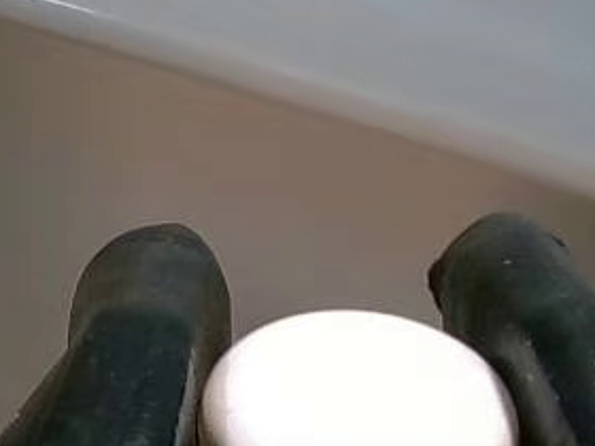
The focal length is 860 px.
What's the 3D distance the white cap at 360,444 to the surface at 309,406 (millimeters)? ~5 mm
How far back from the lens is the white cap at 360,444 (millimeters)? ~66 mm
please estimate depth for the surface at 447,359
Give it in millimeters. ~73 mm
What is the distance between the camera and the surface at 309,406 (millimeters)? ~69 mm
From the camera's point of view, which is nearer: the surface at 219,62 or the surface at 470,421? The surface at 470,421
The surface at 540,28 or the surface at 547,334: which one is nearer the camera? The surface at 547,334
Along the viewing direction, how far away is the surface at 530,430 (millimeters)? ~69 mm
